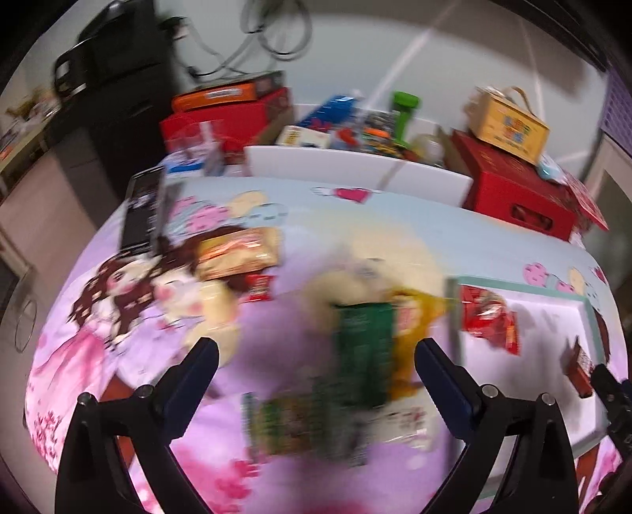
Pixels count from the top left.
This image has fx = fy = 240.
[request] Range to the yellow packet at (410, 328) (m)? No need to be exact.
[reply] 0.18
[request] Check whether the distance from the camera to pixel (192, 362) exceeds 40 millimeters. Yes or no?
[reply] Yes
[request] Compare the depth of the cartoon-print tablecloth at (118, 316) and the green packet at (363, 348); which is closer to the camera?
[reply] green packet
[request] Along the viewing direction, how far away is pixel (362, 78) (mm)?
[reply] 476
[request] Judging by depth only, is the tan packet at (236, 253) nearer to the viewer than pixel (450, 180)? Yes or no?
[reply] Yes
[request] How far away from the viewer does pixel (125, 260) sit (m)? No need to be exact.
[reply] 0.28
